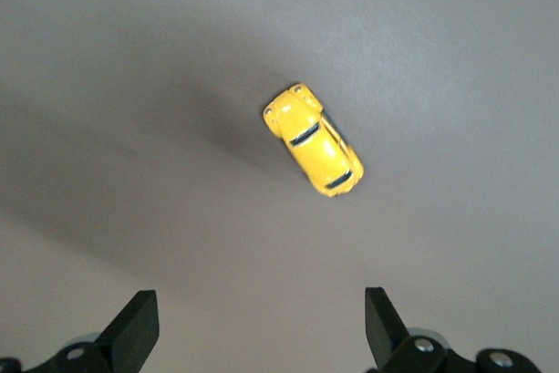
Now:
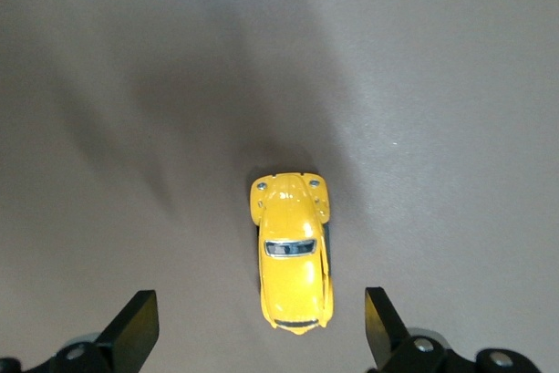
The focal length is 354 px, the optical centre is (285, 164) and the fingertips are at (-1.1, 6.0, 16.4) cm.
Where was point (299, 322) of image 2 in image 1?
[341, 177]
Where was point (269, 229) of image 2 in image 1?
[287, 132]
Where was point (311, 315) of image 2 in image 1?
[346, 170]
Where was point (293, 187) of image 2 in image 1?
[287, 100]
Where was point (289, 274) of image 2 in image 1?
[314, 151]
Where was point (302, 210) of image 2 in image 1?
[301, 110]
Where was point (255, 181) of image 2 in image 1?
[263, 110]
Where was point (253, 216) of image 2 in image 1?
[274, 132]
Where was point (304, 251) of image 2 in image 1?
[314, 132]
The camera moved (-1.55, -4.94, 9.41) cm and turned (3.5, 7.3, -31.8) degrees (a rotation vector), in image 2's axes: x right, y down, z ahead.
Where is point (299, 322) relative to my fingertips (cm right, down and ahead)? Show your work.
Same point in image 1: (341, 177)
Lens distortion: small
Without the rotation = (341, 177) rotated by (-3.5, -7.3, 31.8) degrees = (277, 213)
Parallax in y = 213 - 322 = -109 px
Pixels from centre = 213 - 164 = 49 px
Depth = (focal length · move down - pixels from centre · move ahead) / parallax = (354 · (-4.94) - 49 · 9.41) / (-109) = (-1748.76 - 461.09) / (-109) = -2209.85 / (-109) = 20.3 cm
Right of the camera = (x - centre x) · depth / focal length = (299 - 285) · 20.3 / 354 = 0.8 cm
Down from the camera = (y - centre y) · depth / focal length = (322 - 164) · 20.3 / 354 = 9.1 cm
Offset = (right, down, depth) - fingertips = (0.8, 9.1, 20.3) - (-1.1, 6.0, 16.4) = (1.9, 3.1, 3.9) cm
Between the fingers? no
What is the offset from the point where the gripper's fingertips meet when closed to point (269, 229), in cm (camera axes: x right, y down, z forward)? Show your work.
Same point in image 1: (287, 132)
Lens distortion: small
Without the rotation = (287, 132) rotated by (-3.5, -7.3, 31.8) degrees = (255, 146)
Parallax in y = 146 - 229 = -83 px
Pixels from centre = 146 - 164 = -18 px
Depth = (focal length · move down - pixels from centre · move ahead) / parallax = (354 · (-4.94) - (-18) · 9.41) / (-83) = (-1748.76 - (-169.38)) / (-83) = -1579.38 / (-83) = 19.0 cm
Right of the camera = (x - centre x) · depth / focal length = (269 - 285) · 19.0 / 354 = -0.9 cm
Down from the camera = (y - centre y) · depth / focal length = (229 - 164) · 19.0 / 354 = 3.5 cm
Offset = (right, down, depth) - fingertips = (-0.9, 3.5, 19.0) - (-1.1, 6.0, 16.4) = (0.2, -2.5, 2.6) cm
Between the fingers? no
